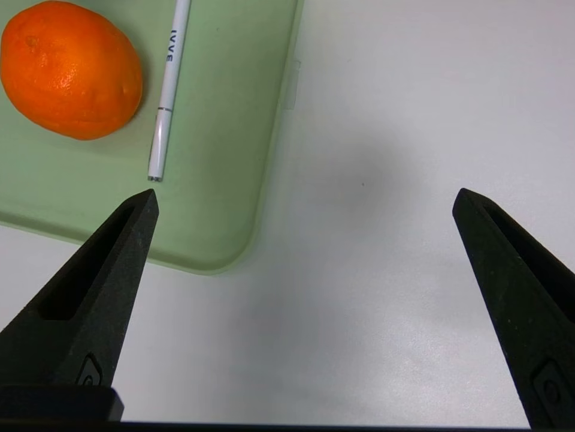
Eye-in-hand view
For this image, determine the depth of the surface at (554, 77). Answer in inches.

About 8.7 inches.

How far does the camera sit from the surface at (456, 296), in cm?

About 22.6 centimeters.

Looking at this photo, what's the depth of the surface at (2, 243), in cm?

About 27.9 centimeters.

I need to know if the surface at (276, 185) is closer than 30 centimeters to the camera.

Yep.

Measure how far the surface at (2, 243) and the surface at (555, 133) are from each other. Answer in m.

About 0.372 meters.

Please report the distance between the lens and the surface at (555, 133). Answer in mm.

About 220 millimeters.

